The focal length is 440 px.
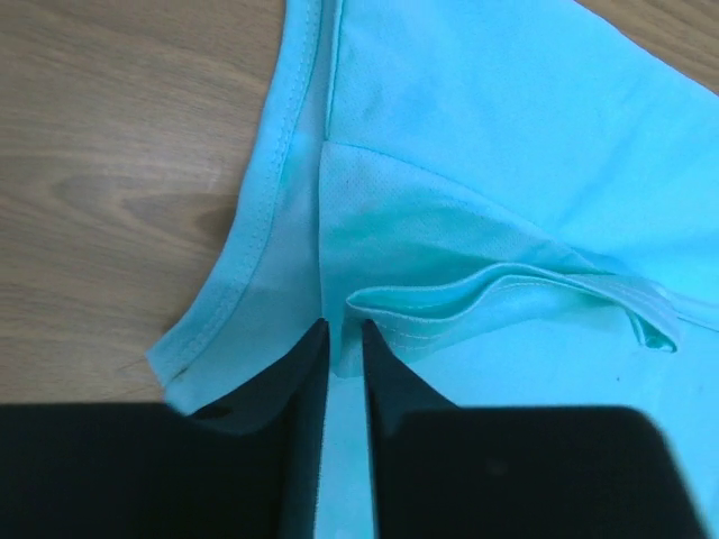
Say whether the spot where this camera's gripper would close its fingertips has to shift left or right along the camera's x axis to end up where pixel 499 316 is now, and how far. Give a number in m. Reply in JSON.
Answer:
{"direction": "right", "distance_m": 0.071}

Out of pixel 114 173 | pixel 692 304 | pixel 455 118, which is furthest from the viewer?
pixel 692 304

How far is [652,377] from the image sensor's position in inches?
9.61

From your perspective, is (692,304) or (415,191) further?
(692,304)

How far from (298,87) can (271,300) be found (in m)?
0.09

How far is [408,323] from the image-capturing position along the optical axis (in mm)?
185

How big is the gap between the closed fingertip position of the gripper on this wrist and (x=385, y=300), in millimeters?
38

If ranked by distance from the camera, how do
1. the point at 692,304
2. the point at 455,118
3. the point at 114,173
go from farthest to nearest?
the point at 692,304
the point at 455,118
the point at 114,173

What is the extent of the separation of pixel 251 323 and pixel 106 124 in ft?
0.30

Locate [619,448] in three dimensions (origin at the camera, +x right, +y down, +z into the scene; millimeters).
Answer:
(19, 13, 32)

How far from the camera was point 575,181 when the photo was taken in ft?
0.68

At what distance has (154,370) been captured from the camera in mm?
178

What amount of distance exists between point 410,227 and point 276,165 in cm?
6.0

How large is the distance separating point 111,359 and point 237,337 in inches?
1.95

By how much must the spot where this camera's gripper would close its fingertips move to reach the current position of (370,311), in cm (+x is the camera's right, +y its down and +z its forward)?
(1.0, -0.4, 3.1)

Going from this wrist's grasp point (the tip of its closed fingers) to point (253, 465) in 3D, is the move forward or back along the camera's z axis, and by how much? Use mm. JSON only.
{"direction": "back", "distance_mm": 100}

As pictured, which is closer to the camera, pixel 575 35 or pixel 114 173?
pixel 114 173

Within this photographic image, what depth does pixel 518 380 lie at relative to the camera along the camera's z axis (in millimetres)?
221

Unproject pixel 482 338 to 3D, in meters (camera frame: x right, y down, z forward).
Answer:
(0.058, 0.031, 0.212)

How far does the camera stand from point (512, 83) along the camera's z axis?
19.0 centimetres

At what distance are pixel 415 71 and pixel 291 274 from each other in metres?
0.10

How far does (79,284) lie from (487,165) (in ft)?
0.57

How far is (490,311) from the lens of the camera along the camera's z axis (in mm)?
204

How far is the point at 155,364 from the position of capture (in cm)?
17.7

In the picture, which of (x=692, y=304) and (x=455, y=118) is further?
(x=692, y=304)

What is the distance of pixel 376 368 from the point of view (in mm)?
100

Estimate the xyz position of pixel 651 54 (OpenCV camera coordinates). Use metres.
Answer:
(0.143, -0.110, 0.216)
